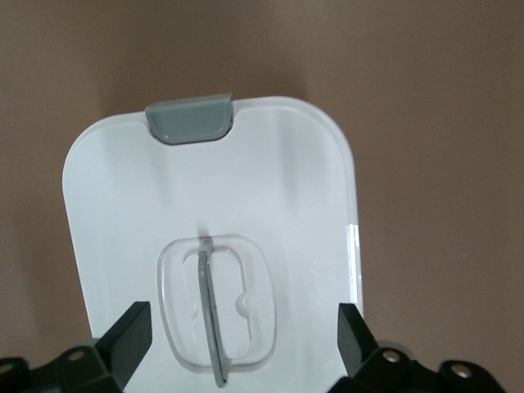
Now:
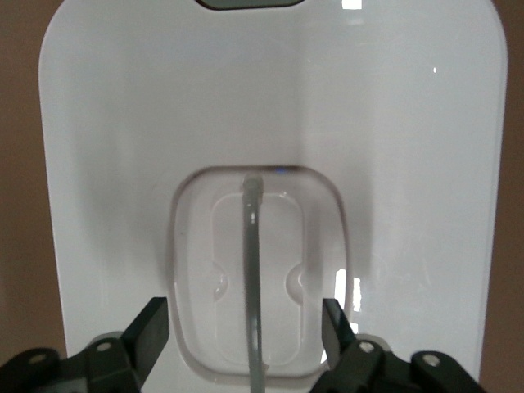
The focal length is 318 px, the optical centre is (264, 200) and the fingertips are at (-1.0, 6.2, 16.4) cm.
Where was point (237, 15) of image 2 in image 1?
[184, 148]
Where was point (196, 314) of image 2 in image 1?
[181, 330]
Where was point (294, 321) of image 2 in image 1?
[244, 329]
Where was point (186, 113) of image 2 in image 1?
[160, 208]
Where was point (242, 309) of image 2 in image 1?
[204, 324]
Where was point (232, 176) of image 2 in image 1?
[194, 242]
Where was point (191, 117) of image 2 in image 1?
[163, 210]
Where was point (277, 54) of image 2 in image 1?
[212, 169]
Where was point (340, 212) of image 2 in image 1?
[264, 259]
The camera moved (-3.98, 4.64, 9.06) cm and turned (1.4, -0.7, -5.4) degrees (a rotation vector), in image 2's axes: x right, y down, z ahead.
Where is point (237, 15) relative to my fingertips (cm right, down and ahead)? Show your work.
Same point in image 1: (184, 148)
Lens distortion: small
Without the rotation = (184, 148) rotated by (-1.4, 0.7, 5.4) degrees = (193, 149)
Shift in y = 149 − 15 = 134 px
Pixels from centre = 149 − 200 = -51 px
Depth = (focal length × move down − pixels from centre × move ahead) ÷ shift = (318 × 4.64 − (-51) × 9.06) ÷ 134 = (1475.52 − (-462.06)) ÷ 134 = 1937.58 ÷ 134 = 14.5 cm
Right of the camera = (x − centre x) × depth ÷ focal length = (237 − 264) × 14.5 ÷ 318 = -1.2 cm
Down from the camera = (y − centre y) × depth ÷ focal length = (15 − 200) × 14.5 ÷ 318 = -8.4 cm
Offset = (right, down, depth) − fingertips = (-1.2, -8.4, 14.5) − (-1.0, 6.2, 16.4) = (-0.2, -14.6, -1.9) cm
If I closed now, would that point be between the fingertips? no
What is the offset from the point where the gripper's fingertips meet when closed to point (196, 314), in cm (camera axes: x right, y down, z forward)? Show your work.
Same point in image 1: (181, 330)
Lens distortion: small
Without the rotation = (181, 330) rotated by (-1.4, 0.7, 5.4) degrees = (172, 330)
Shift in x = 172 − 196 = -24 px
Pixels from centre = 172 − 264 = -92 px
Depth = (focal length × move right − pixels from centre × move ahead) ÷ shift = (318 × (-3.98) − (-92) × 9.06) ÷ (-24) = (-1265.64 − (-833.52)) ÷ (-24) = -432.12 ÷ (-24) = 18.0 cm
Right of the camera = (x − centre x) × depth ÷ focal length = (196 − 264) × 18.0 ÷ 318 = -3.8 cm
Down from the camera = (y − centre y) × depth ÷ focal length = (314 − 200) × 18.0 ÷ 318 = 6.5 cm
Offset = (right, down, depth) − fingertips = (-3.8, 6.5, 18.0) − (-1.0, 6.2, 16.4) = (-2.8, 0.3, 1.6) cm
If I closed now, would that point be between the fingertips? no
